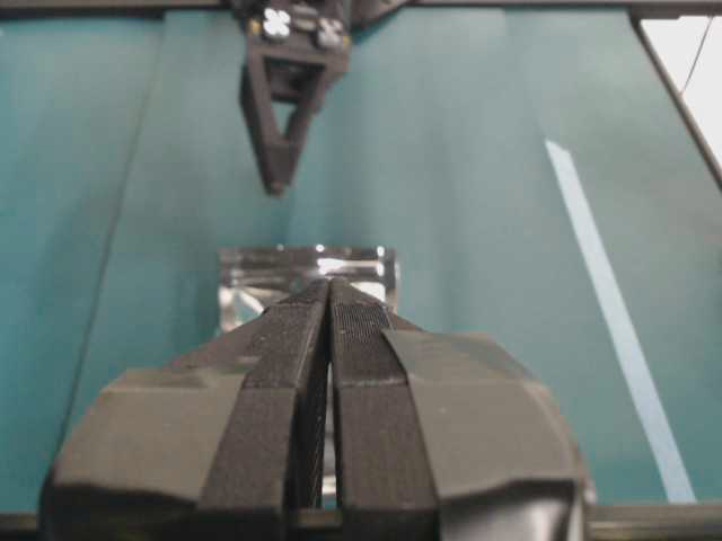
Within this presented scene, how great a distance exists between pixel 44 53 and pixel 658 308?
1.967ft

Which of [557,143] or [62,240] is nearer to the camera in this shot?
[62,240]

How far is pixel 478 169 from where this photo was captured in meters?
0.585

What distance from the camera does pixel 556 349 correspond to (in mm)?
460

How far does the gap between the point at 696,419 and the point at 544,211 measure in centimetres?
19.1

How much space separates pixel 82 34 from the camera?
0.726m

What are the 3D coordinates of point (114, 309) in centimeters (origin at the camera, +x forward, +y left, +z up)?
(47.2, 15.3, -2.9)

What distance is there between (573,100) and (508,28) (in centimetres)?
13.9

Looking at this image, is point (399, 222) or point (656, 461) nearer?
point (656, 461)

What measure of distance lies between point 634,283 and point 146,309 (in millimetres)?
336

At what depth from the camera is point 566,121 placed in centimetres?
63.8

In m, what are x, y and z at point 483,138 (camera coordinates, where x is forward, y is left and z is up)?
(0.614, -0.116, 0.110)

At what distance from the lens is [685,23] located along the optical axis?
30.89 inches

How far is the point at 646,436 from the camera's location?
418 mm

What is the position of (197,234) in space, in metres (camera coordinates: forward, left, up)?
(0.523, 0.109, 0.023)

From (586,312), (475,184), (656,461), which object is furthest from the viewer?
(475,184)

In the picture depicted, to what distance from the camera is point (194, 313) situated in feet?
1.544

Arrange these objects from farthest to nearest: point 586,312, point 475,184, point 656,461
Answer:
point 475,184, point 586,312, point 656,461

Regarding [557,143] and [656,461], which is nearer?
[656,461]

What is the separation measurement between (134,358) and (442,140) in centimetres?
31.6

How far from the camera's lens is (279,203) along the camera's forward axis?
54.9 centimetres

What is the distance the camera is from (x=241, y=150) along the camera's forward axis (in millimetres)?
594

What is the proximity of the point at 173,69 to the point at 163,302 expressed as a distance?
297mm
